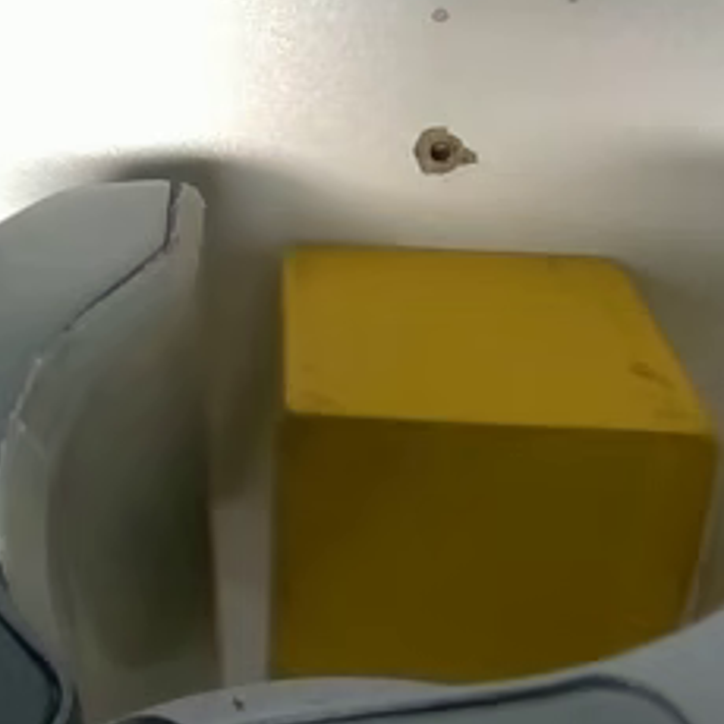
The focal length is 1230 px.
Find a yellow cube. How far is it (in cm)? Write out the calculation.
Pixel: (483, 461)
Edge pixels: (276, 460), (713, 470)
Span in pixels = √((713 − 276)² + (470 − 460)²) = 437 px
True span ≈ 3.9 cm
Distance from the camera = focal length × true span ÷ span in pixels = 1230 × 3.9 ÷ 437 = 11.0 cm
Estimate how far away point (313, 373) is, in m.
0.118
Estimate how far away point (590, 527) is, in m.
0.112
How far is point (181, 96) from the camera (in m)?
0.141
